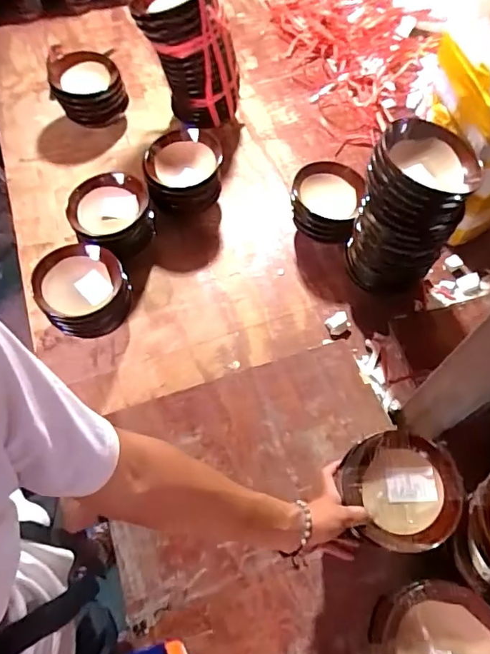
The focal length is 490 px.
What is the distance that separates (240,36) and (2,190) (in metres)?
1.04

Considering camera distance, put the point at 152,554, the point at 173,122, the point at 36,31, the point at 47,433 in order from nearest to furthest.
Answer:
the point at 47,433, the point at 152,554, the point at 173,122, the point at 36,31

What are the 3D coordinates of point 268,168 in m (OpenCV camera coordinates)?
(0.059, -0.391, 1.217)

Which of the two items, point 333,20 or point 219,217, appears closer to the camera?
point 219,217

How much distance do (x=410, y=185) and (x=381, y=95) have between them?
2.226 feet

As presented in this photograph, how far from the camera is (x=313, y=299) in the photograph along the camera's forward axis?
3.407 ft

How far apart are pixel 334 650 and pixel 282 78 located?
4.219 ft

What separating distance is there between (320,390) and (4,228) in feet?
4.76

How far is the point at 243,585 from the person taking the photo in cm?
77.7

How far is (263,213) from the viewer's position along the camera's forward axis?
1.15 metres

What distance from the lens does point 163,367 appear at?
3.209 ft

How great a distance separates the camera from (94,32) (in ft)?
4.70

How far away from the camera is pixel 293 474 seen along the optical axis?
2.783 ft

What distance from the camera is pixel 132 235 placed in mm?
966

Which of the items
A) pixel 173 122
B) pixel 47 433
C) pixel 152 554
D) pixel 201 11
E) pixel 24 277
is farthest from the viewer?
pixel 173 122

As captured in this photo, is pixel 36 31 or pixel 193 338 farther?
pixel 36 31

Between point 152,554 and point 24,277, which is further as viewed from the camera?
point 24,277

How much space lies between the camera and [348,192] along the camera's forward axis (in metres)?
1.03

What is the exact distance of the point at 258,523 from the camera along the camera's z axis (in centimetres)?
60.3

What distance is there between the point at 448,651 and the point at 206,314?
684mm

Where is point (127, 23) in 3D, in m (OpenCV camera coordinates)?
(-0.351, -0.908, 1.467)

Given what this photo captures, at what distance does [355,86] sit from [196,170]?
0.54 metres

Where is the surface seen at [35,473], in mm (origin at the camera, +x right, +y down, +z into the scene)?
(-178, 125, 425)
